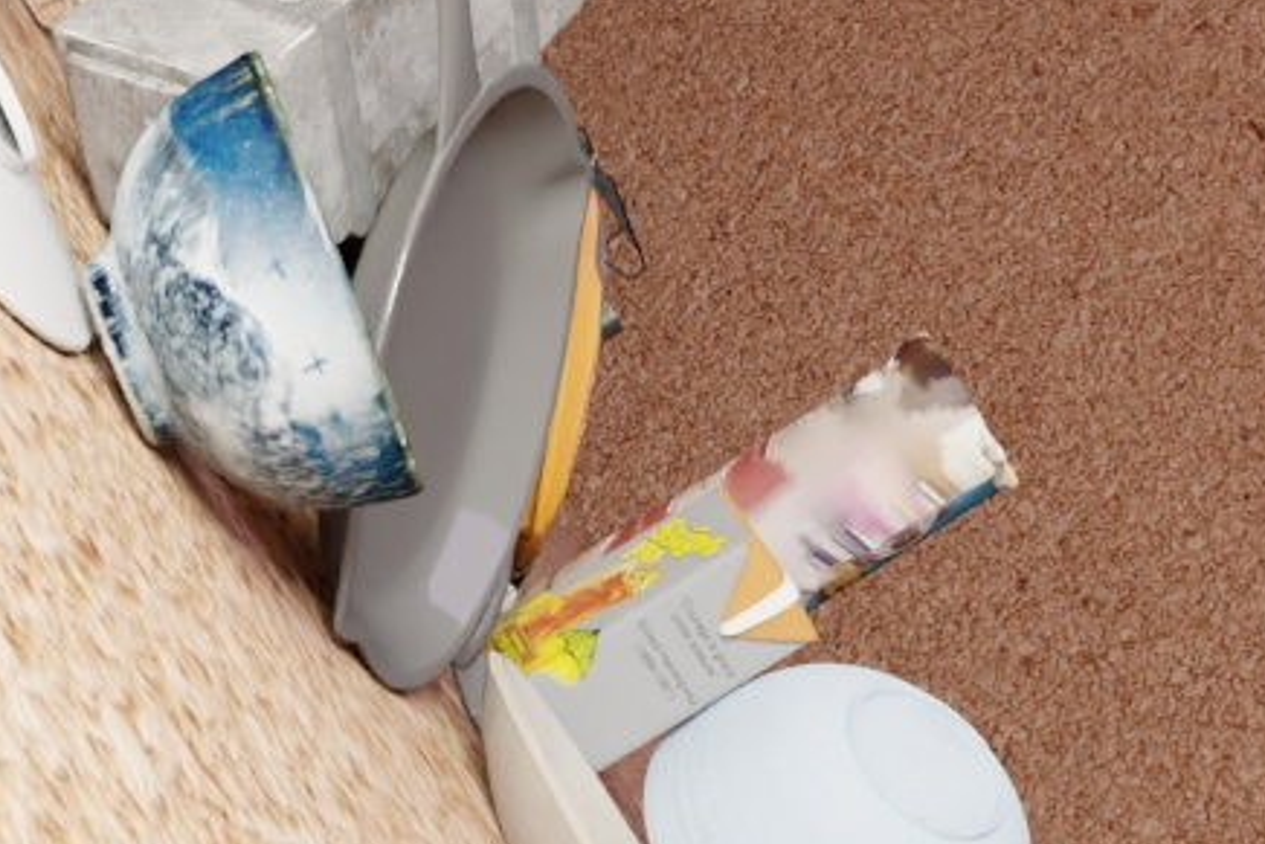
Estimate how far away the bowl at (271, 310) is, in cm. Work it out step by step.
Endpoints: (199, 80), (351, 509)
Real span ~ 11.1 cm
Apparent span = sqrt((351 - 199)**2 + (509 - 80)**2) = 455 px
Focal length ~ 2660 px
Depth = focal length * real span / apparent span = 2660 * 11.1 / 455 = 64.9 cm
